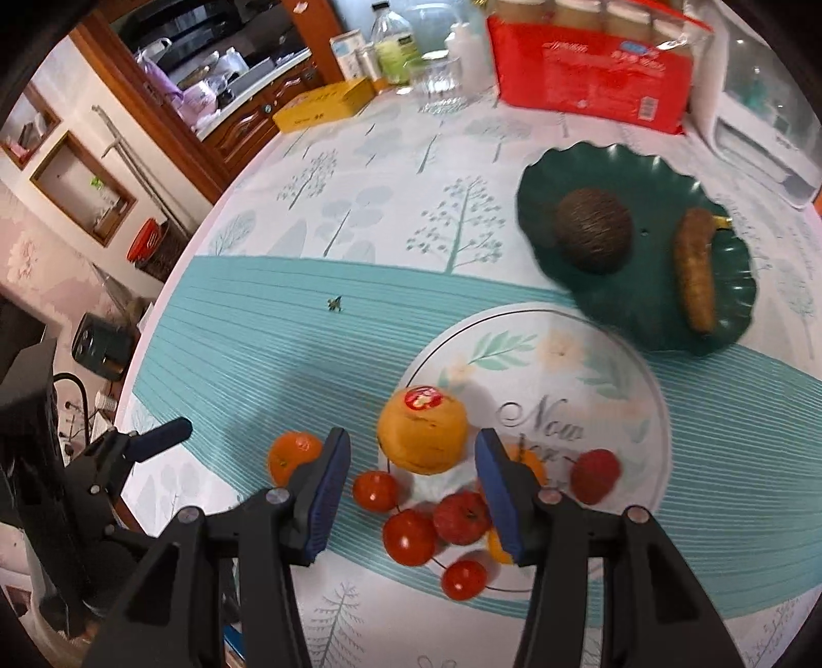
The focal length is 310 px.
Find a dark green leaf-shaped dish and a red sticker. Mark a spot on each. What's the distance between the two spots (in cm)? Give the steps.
Dark green leaf-shaped dish: pixel (637, 300), depth ≈ 19.2 cm
Red sticker: pixel (424, 397), depth ≈ 16.4 cm
Gap in the image plane ≈ 17.7 cm
Depth gap = 19.2 − 16.4 = 2.8 cm
Total distance = √(gap in the image plane² + depth gap²) = √(17.7² + 2.8²) = 17.9 cm
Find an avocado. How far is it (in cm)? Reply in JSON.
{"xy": [592, 226], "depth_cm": 17.3}
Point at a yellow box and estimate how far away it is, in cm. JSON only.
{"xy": [340, 100], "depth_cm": 39.7}
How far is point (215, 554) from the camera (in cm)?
6.1
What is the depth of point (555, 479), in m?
0.172
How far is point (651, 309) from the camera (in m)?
0.186
